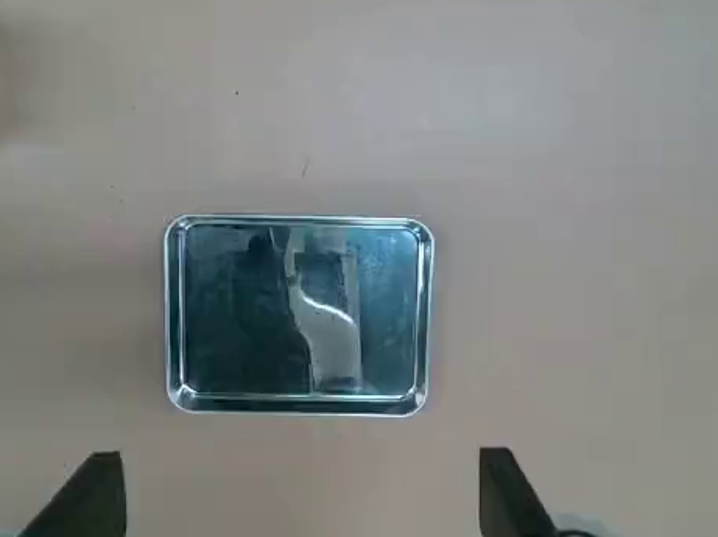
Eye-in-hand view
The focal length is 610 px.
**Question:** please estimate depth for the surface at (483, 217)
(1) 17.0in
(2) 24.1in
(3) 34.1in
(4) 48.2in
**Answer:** 2

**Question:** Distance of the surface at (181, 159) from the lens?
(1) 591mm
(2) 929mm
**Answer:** 1

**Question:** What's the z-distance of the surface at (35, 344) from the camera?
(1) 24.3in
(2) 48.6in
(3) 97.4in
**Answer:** 1

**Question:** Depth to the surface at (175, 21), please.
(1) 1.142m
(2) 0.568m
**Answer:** 2

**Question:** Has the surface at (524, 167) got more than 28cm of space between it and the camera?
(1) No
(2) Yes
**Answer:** 2

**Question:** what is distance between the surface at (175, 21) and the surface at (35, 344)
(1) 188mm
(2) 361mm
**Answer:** 2

